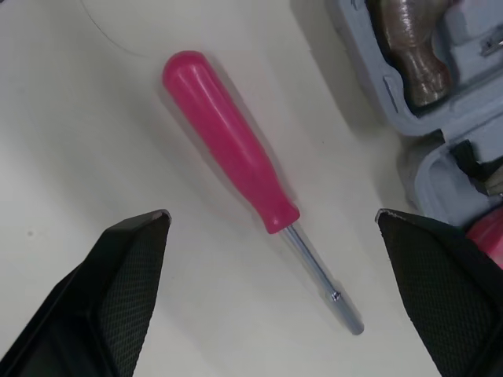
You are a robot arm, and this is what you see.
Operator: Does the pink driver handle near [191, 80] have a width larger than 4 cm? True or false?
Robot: False
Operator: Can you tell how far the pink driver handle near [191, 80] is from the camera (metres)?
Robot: About 0.115 m
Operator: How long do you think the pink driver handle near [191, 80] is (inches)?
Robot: About 3.3 in
